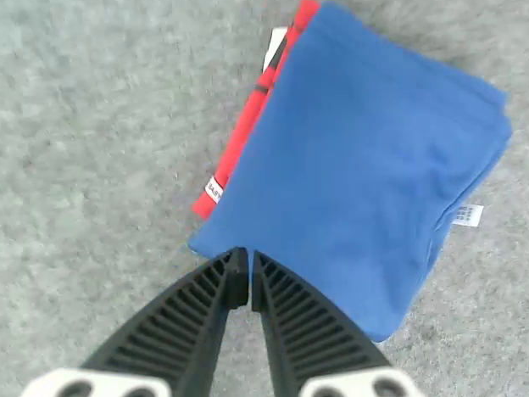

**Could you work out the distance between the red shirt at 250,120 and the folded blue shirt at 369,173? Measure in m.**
0.084

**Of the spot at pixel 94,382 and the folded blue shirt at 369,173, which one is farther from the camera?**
folded blue shirt at 369,173

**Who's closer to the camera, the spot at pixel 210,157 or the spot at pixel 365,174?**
spot at pixel 365,174

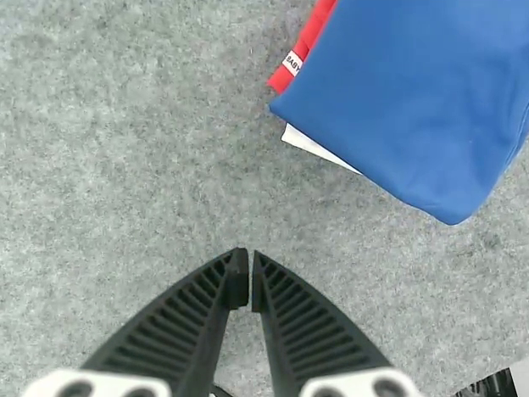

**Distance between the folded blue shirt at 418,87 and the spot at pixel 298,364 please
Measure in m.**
0.191

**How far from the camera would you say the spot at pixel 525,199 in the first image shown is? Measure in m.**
0.308

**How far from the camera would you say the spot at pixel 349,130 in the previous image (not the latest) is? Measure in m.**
0.232

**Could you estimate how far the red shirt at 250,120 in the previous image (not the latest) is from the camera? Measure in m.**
0.252

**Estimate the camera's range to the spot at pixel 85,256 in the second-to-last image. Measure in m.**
0.270

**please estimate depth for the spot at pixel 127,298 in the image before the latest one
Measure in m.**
0.274

